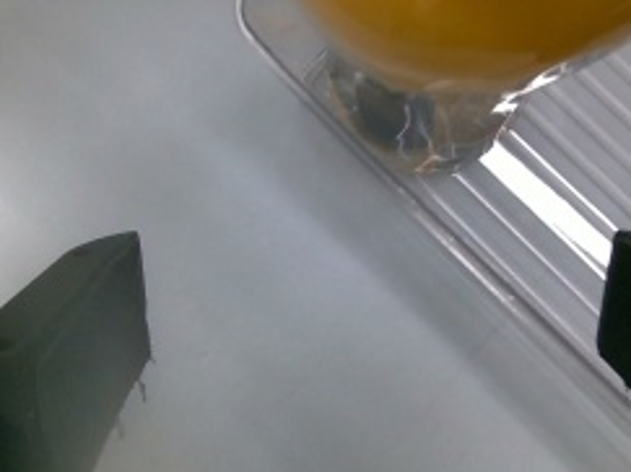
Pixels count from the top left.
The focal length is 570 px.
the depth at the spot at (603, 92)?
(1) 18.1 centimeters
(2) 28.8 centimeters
(1) 18.1 centimeters
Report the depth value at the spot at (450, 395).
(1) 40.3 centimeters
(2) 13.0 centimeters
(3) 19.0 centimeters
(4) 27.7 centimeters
(3) 19.0 centimeters
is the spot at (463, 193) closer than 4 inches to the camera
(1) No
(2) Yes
(1) No
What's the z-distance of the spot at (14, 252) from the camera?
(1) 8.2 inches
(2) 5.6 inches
(1) 8.2 inches
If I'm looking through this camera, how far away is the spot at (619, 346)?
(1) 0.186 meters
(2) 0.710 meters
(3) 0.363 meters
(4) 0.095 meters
(4) 0.095 meters
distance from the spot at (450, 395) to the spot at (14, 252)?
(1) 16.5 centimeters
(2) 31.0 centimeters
(1) 16.5 centimeters
